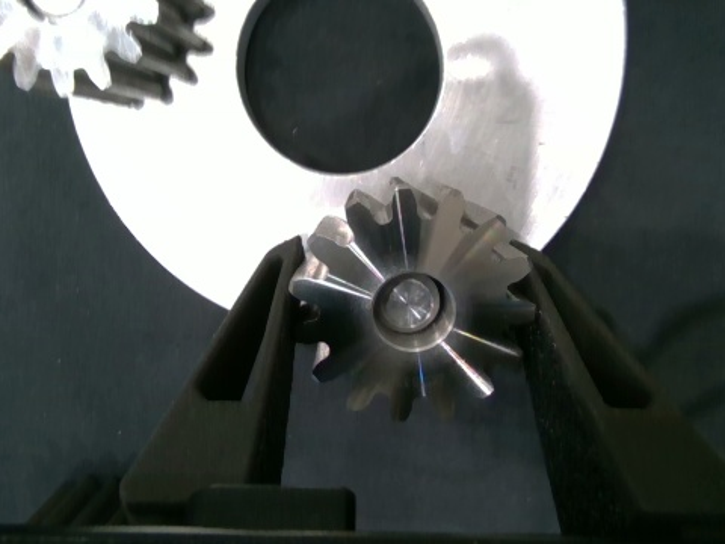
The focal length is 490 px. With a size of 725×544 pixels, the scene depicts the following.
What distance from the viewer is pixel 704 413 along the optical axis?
15.1cm

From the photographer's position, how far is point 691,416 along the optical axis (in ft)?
0.496

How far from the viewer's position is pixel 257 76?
12.7cm

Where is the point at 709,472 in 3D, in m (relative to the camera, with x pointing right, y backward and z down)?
(0.049, -0.068, 0.028)

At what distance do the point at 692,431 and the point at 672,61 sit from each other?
0.329 ft

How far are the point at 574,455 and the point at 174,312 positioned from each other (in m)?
0.111

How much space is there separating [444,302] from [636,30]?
9.0 cm

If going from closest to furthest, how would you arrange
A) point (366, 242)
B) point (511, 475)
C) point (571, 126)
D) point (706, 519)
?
point (706, 519)
point (366, 242)
point (571, 126)
point (511, 475)

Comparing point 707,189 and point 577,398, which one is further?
point 707,189

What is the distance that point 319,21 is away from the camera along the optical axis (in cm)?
12.4

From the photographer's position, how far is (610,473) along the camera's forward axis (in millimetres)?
69

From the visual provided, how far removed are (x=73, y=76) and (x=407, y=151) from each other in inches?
3.09

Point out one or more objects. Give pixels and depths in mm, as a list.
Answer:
- round silver plate (544, 121): 124 mm
- smaller gear (407, 312): 100 mm

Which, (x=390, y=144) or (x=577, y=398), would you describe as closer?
(x=577, y=398)

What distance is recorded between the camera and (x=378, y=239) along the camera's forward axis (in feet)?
0.321

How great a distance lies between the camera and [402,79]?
126 millimetres

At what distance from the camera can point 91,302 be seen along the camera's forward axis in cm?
14.3

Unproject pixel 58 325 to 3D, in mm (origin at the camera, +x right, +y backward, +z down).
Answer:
(-91, -145, 16)
